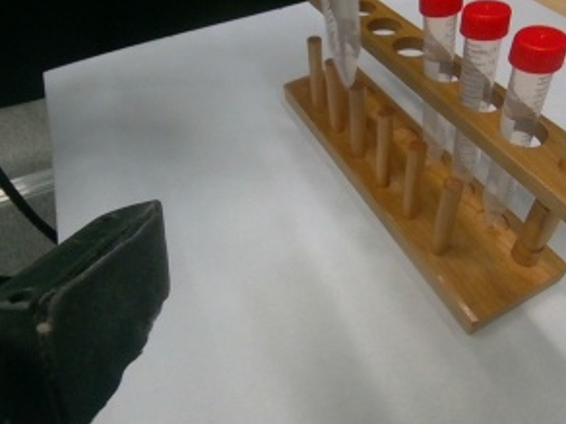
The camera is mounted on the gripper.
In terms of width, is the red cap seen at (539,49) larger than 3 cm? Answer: no
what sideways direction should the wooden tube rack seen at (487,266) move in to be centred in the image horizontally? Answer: left
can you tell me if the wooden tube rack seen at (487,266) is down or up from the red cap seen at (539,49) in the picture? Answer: down
